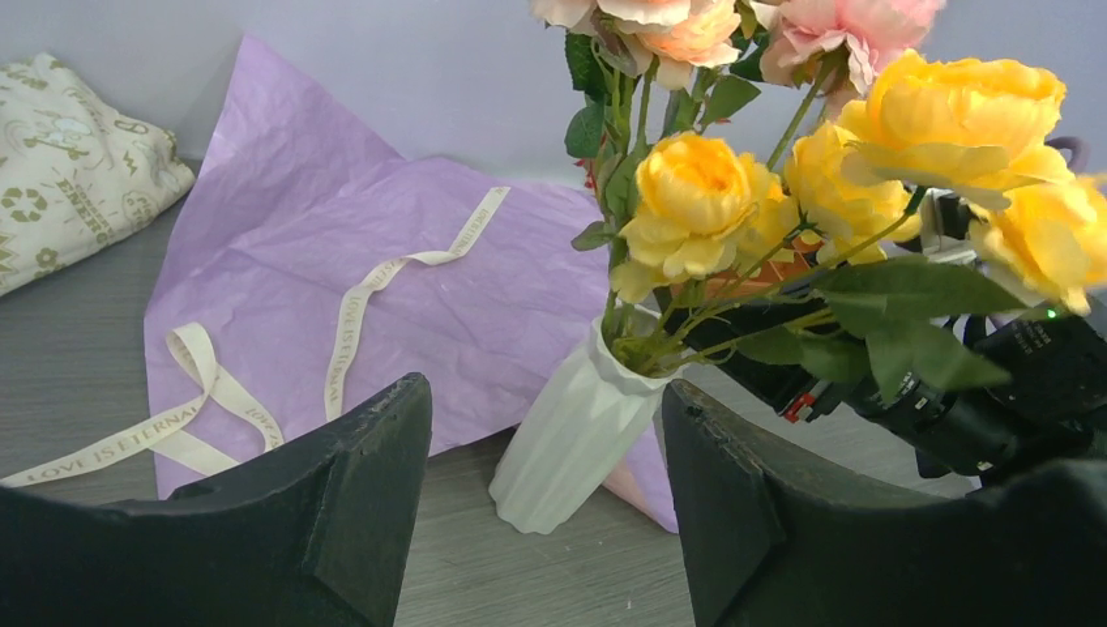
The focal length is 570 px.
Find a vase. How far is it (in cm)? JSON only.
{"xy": [597, 401], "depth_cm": 37.6}
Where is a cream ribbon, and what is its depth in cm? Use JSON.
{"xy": [159, 436], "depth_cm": 44.9}
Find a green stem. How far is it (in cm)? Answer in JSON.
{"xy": [828, 65], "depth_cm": 27.0}
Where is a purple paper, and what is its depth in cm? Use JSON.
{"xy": [312, 205], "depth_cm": 67.3}
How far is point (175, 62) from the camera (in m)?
0.601
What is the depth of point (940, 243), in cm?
29.8
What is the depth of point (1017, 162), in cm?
17.2
